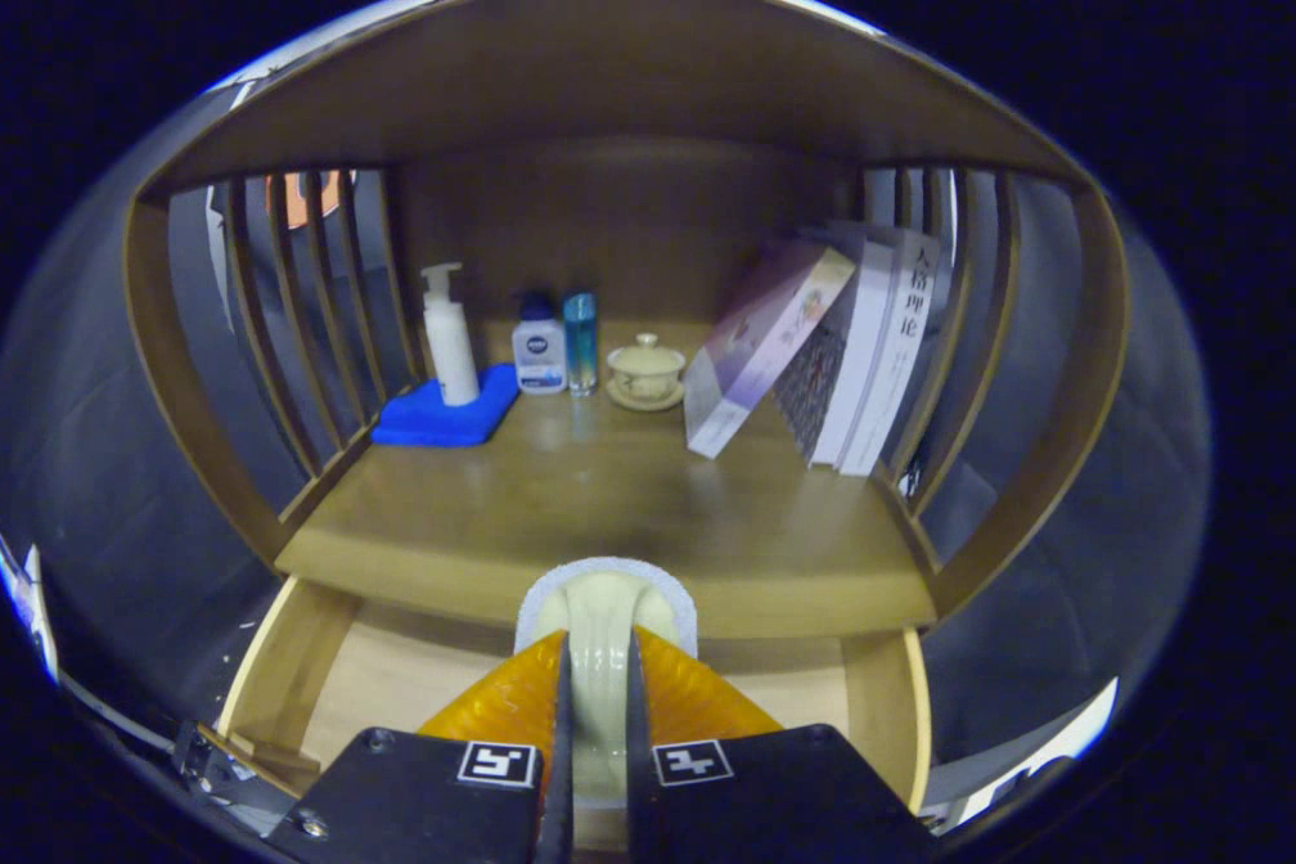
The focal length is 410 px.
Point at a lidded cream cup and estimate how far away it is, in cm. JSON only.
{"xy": [647, 370], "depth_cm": 39.7}
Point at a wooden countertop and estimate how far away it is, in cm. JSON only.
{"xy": [588, 514], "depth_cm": 31.7}
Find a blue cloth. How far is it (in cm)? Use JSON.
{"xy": [440, 418], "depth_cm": 39.7}
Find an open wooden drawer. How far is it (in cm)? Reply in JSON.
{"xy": [382, 669], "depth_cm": 30.5}
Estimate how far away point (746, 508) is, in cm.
31.4
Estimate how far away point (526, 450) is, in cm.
38.9
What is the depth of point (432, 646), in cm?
33.1
